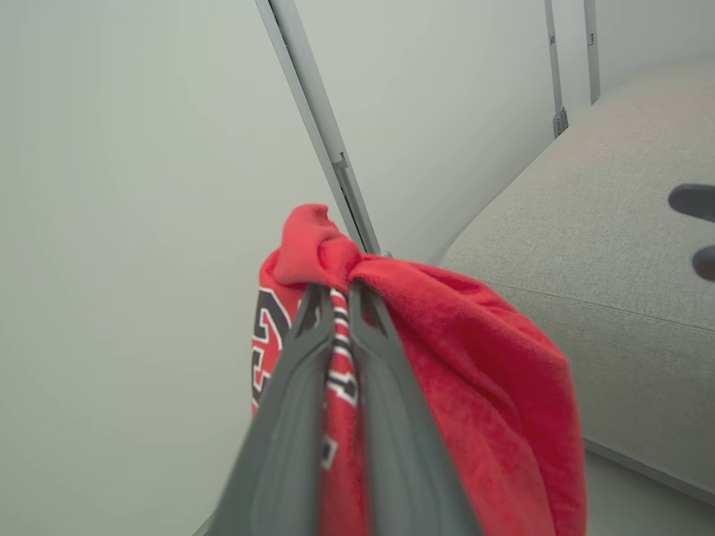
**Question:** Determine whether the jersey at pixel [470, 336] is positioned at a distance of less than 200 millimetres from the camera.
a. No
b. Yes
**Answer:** b.

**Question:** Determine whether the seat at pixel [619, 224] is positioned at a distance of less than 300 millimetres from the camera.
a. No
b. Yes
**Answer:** a.

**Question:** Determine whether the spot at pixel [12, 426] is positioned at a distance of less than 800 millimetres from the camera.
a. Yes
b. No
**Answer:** a.

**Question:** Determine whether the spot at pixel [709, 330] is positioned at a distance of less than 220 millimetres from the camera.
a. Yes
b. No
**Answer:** b.

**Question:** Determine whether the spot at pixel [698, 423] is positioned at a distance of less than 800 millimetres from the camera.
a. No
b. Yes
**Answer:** b.

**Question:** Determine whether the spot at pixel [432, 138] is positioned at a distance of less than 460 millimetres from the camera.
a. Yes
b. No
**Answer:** b.

